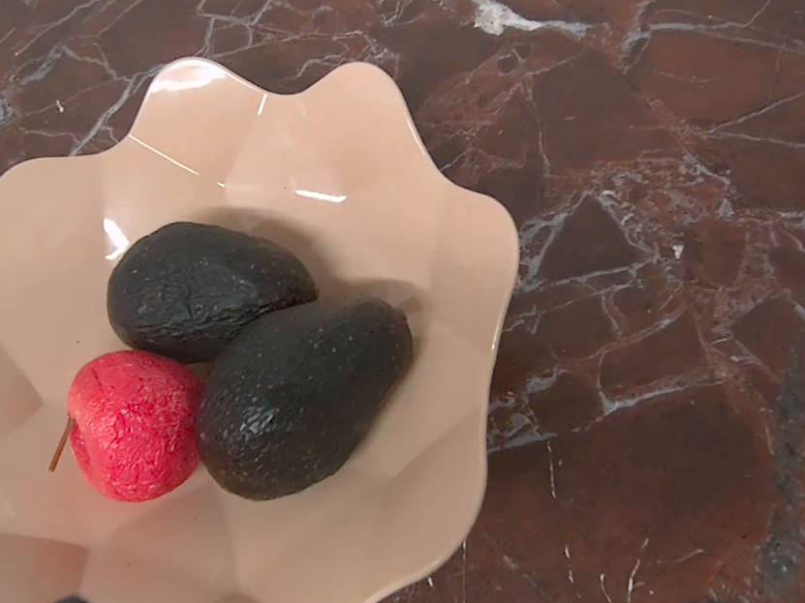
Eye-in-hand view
Q1. Relative to the fruit bowl at x=219, y=582, is steering to the right a move toward or away from it?
A1. away from

Q2. Is the statement that the avocado at x=302, y=380 outsizes the fruit bowl at x=219, y=582 in real life untrue?
A2. yes

Q3. For a product photo, which of the fruit bowl at x=219, y=582 or the avocado at x=302, y=380 would need the bigger light tent?
A3. the fruit bowl

